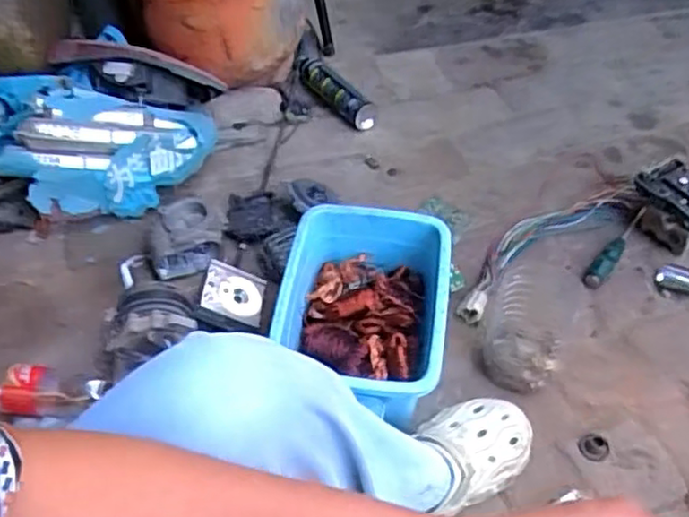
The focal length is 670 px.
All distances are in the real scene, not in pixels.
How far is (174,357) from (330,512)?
14.3 centimetres

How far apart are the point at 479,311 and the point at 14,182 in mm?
778

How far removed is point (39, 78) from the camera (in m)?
1.055

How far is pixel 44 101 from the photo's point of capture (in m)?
1.050

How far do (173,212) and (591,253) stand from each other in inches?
25.01

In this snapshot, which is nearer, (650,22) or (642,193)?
(642,193)

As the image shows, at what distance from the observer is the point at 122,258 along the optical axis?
3.467ft

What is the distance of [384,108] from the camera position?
1.241 meters

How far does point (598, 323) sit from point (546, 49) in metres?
0.620

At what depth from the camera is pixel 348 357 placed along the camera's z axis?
81.1cm

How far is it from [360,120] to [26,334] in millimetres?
657

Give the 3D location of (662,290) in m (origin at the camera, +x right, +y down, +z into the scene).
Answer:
(0.450, 0.046, 0.970)

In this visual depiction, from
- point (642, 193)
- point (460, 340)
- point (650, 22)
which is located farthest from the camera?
point (650, 22)

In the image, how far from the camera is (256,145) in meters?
1.215

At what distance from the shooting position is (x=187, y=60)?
1.179 metres

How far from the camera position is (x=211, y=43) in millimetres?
1155

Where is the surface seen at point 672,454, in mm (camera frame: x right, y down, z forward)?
(392, 236, 816)

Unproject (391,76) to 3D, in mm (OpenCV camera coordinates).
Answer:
(90, -356, 1320)

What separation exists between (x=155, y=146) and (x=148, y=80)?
0.367ft

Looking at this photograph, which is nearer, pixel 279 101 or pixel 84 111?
pixel 84 111

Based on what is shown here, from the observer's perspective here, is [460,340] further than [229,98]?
No

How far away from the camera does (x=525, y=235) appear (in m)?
1.036

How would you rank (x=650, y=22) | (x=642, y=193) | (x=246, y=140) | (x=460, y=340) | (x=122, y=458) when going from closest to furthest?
(x=122, y=458), (x=460, y=340), (x=642, y=193), (x=246, y=140), (x=650, y=22)
